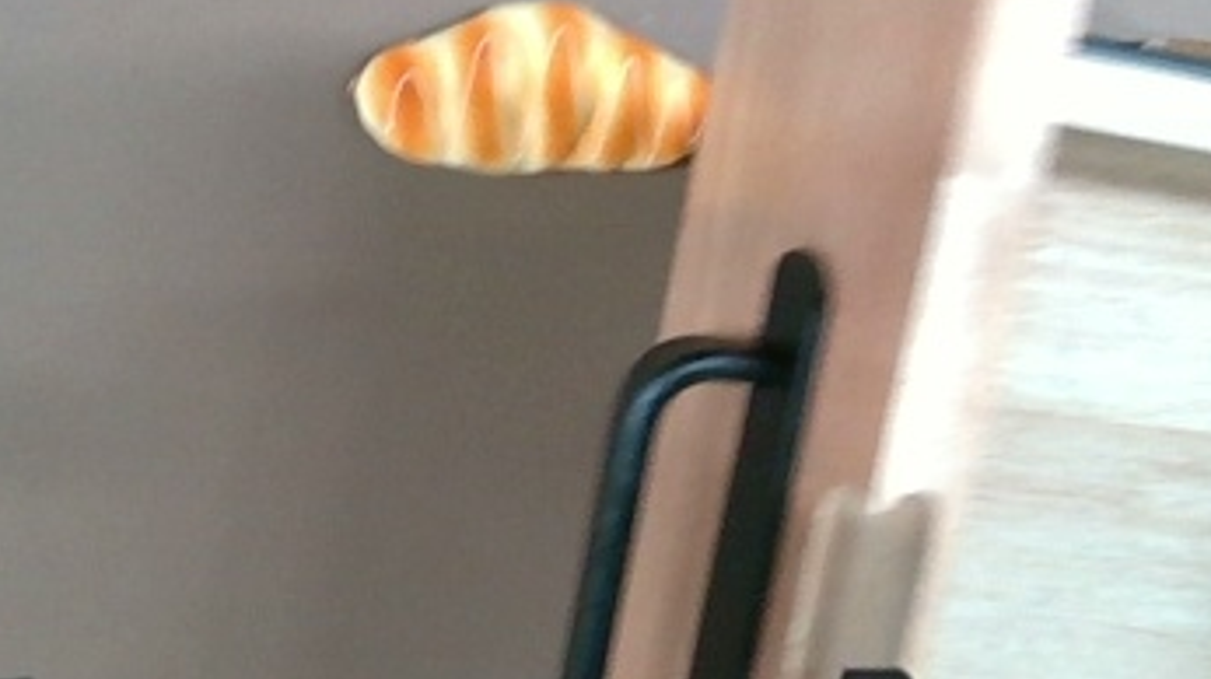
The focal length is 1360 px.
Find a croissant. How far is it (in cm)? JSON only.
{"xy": [526, 89], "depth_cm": 48.5}
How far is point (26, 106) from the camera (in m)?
0.492
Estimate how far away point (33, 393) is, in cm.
51.0
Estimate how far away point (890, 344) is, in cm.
23.1
